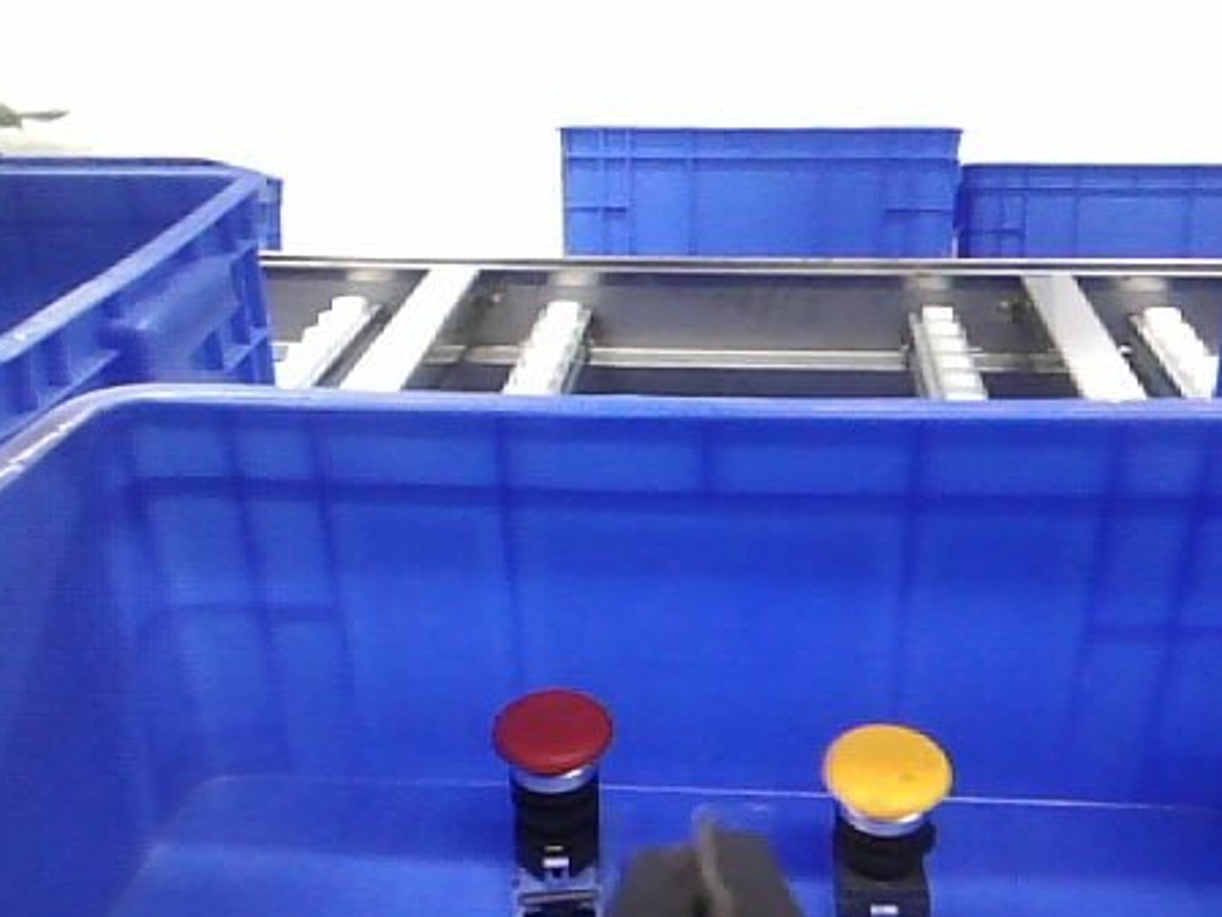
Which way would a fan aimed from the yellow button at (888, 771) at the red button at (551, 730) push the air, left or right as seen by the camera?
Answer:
Left
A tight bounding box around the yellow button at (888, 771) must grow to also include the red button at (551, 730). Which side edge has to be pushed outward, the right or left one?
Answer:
Left
